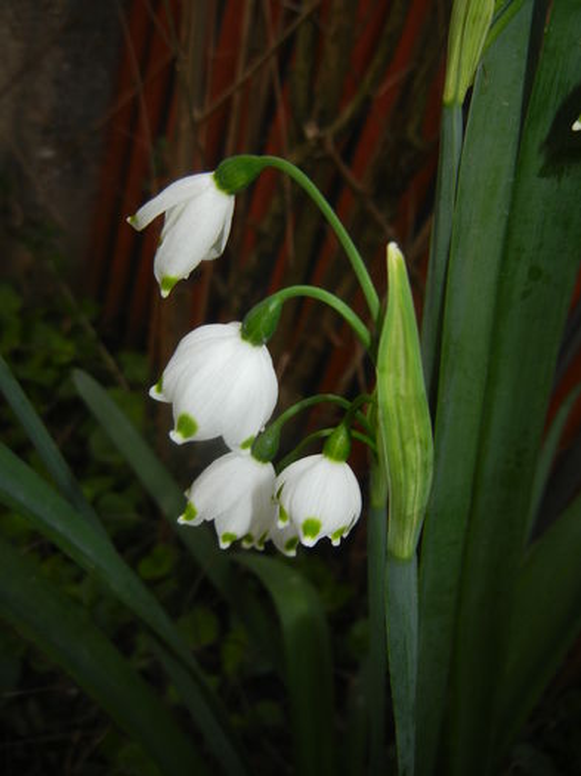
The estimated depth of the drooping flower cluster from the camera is seventeen centimetres.
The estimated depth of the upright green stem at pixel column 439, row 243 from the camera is eighteen centimetres.
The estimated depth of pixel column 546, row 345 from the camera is twenty centimetres.
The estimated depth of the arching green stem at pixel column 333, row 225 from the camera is seventeen centimetres.
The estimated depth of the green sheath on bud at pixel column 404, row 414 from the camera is seventeen centimetres.
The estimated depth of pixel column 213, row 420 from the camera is seventeen centimetres.
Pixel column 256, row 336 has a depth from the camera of seventeen centimetres.
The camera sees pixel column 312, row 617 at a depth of twenty-five centimetres.
